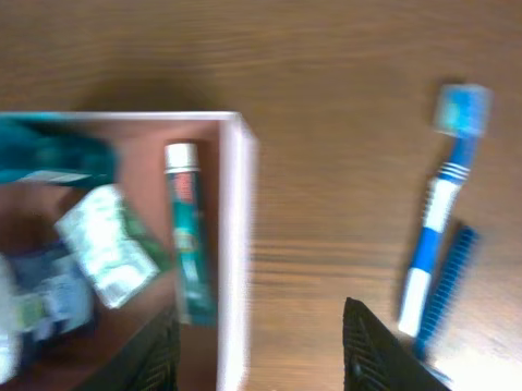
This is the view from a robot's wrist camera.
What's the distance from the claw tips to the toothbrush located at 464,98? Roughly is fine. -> 0.26 metres
